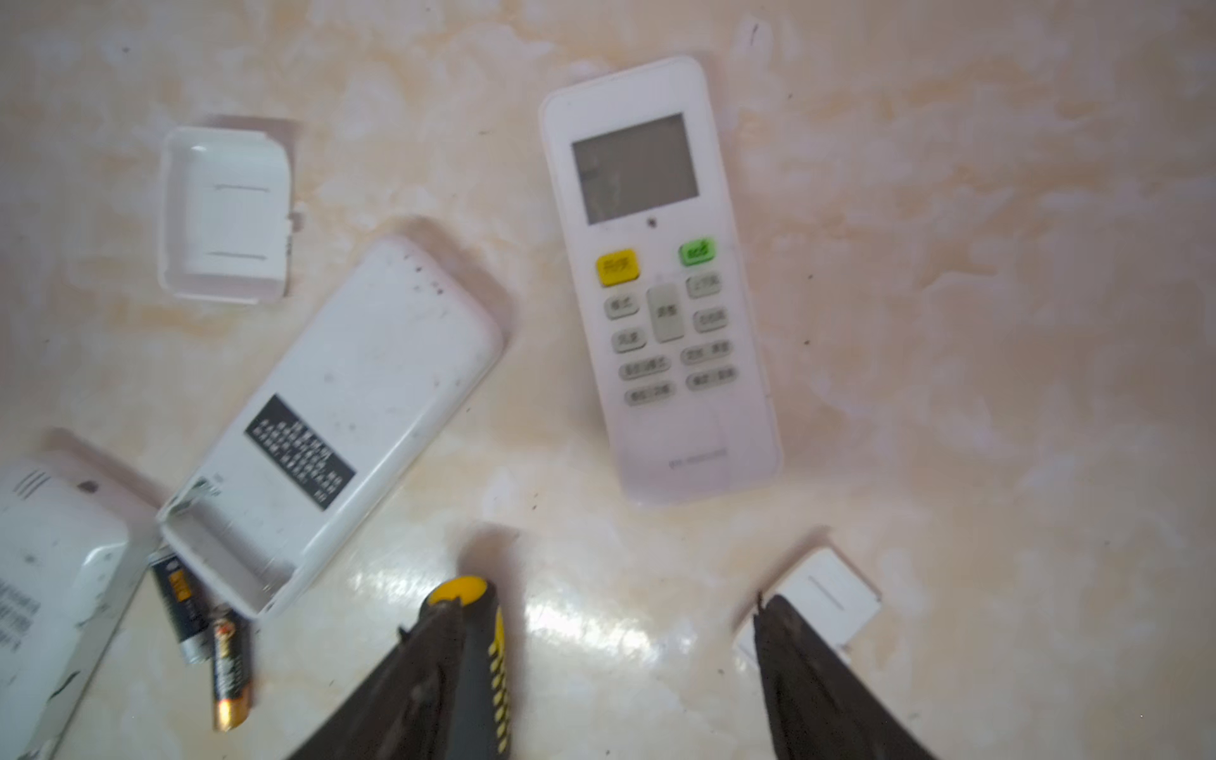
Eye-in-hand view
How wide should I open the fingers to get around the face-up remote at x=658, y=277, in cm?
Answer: 5.4 cm
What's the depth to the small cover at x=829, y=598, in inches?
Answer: 6.1 in
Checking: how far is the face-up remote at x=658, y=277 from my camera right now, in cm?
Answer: 13.8 cm
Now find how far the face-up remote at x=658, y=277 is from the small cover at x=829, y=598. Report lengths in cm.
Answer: 12.4 cm
